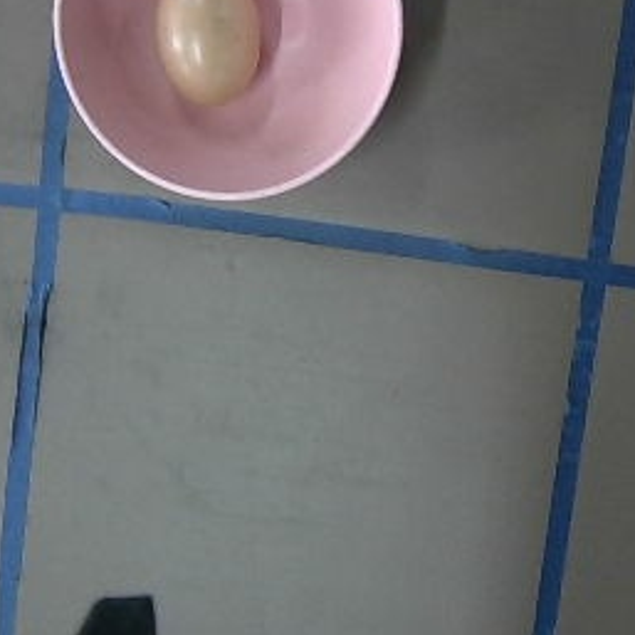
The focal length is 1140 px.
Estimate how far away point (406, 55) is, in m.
0.49
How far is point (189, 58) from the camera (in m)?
0.46
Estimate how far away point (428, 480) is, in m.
0.50
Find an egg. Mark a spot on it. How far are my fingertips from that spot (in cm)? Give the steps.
Where the fingertips would meet: pixel (497, 619), depth ≈ 16.0 cm
Egg: pixel (208, 18), depth ≈ 45.9 cm
Ahead = object depth - fingertip depth = 45.9 - 16.0 = 29.9 cm
Right of the fingertips ≈ -9.4 cm
Down from the fingertips ≈ -13.3 cm
Total distance = √(ahead² + right² + down²) = √(29.9² + (-9.4)² + (-13.3)²) = 34.0 cm
